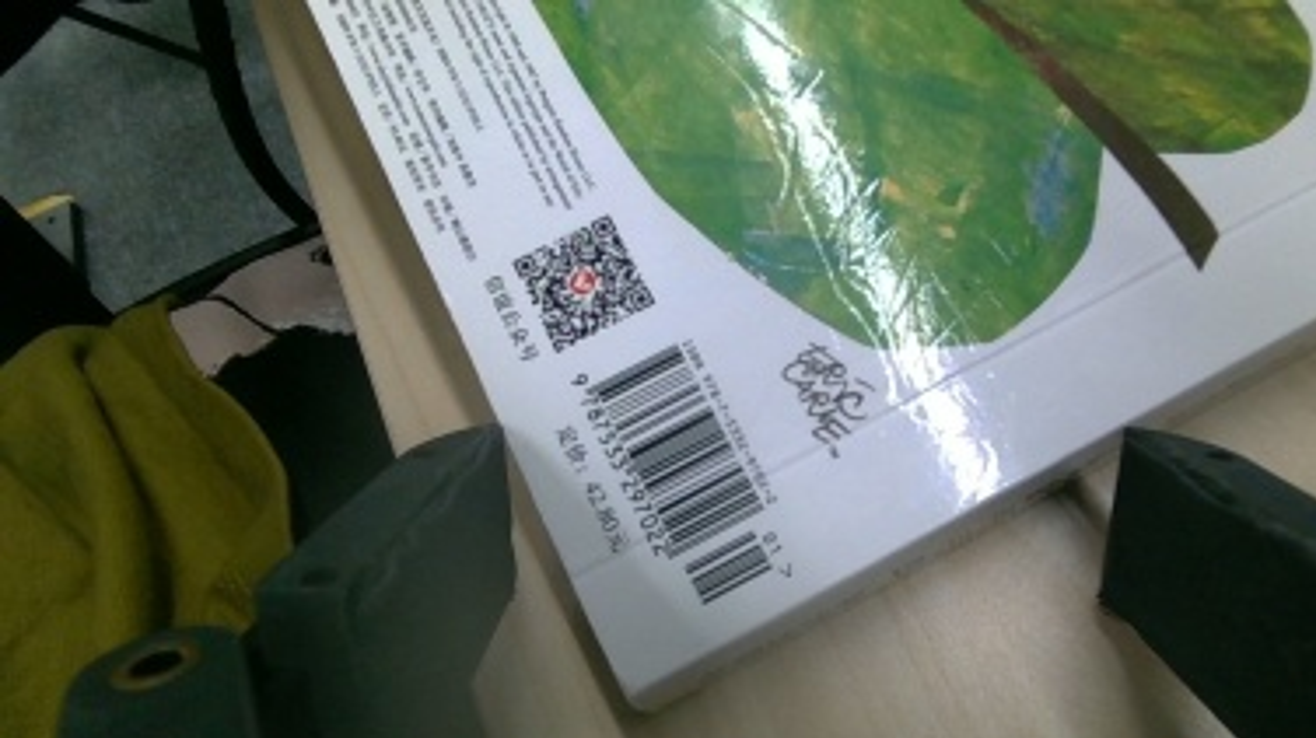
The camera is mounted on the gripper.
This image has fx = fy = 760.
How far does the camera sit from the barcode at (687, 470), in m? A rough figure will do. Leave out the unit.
0.09
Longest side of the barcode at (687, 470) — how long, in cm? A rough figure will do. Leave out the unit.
2
